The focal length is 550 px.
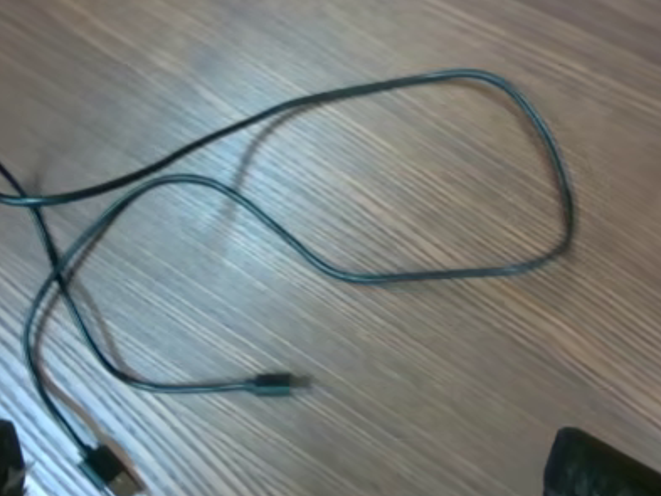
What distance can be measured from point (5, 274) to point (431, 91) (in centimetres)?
22.6

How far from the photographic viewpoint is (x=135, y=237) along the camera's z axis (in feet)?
0.850

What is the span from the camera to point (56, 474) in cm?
24.8

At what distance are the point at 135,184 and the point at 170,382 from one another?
0.320 ft

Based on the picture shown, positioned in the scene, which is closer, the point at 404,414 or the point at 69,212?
the point at 404,414

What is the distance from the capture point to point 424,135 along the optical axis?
255 millimetres

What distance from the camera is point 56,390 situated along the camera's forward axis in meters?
0.253

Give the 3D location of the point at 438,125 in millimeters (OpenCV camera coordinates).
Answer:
(49, -56, 255)

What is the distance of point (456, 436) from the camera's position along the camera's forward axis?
238 millimetres

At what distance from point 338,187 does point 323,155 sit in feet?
0.055

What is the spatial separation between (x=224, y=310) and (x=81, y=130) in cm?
11.8

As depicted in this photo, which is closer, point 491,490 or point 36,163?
point 491,490

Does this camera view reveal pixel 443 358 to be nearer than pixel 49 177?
Yes

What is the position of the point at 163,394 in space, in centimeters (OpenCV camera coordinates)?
(-7.8, 6.9, 24.9)

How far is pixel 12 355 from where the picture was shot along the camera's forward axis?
0.842ft

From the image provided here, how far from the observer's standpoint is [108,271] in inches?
10.16

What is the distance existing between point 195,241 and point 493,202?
5.42 inches

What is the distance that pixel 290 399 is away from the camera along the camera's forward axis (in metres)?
0.245

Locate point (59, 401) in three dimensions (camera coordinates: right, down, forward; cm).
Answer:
(-13.1, 7.4, 25.2)

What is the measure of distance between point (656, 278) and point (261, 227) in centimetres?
17.2

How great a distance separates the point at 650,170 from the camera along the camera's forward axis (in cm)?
24.6
